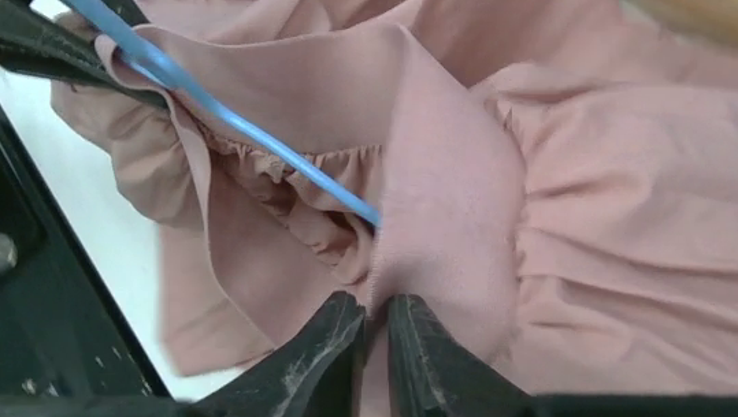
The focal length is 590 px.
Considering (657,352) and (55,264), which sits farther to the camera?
(55,264)

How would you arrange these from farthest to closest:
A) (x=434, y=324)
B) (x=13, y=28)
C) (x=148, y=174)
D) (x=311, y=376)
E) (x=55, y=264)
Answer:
(x=55, y=264) > (x=148, y=174) > (x=13, y=28) > (x=434, y=324) > (x=311, y=376)

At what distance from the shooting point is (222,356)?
36.3cm

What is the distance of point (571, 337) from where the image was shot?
0.867 ft

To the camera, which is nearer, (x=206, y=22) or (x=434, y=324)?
(x=434, y=324)

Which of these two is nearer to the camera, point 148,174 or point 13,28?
point 13,28

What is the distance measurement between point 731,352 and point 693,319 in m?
0.023

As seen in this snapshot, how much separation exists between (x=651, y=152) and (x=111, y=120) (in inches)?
9.14

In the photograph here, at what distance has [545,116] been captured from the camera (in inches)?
11.06

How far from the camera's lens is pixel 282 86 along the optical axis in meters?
0.213

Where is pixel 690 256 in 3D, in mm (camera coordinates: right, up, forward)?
(145, -22, 261)

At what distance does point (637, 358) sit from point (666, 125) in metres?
0.111

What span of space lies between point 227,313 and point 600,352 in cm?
21.9

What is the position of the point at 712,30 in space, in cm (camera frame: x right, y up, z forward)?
(17.6, 9.1, 29.9)

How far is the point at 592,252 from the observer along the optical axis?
266 millimetres

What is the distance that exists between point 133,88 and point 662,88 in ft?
0.794

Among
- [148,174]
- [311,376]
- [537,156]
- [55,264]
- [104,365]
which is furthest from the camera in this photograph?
[55,264]

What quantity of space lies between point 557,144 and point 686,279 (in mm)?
86

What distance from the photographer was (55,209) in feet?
1.505

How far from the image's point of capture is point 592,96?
284mm

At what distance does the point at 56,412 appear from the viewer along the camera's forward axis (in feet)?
0.109

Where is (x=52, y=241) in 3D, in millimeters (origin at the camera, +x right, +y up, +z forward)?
(-236, -25, 444)

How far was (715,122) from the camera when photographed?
0.280 metres
